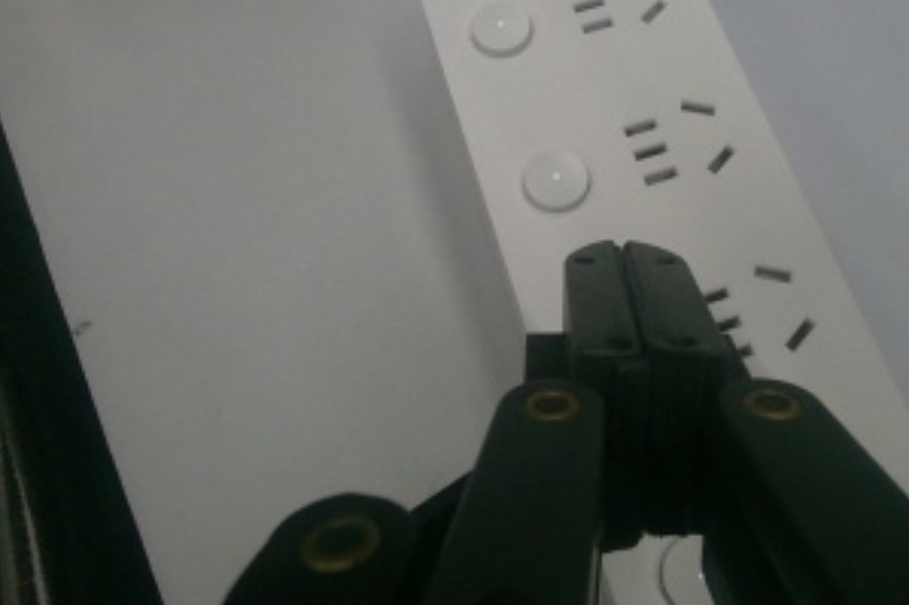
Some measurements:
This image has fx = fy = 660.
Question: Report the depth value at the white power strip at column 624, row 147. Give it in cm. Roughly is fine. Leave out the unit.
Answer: 15

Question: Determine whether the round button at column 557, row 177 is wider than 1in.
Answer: no

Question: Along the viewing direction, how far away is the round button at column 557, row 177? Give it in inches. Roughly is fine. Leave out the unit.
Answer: 6

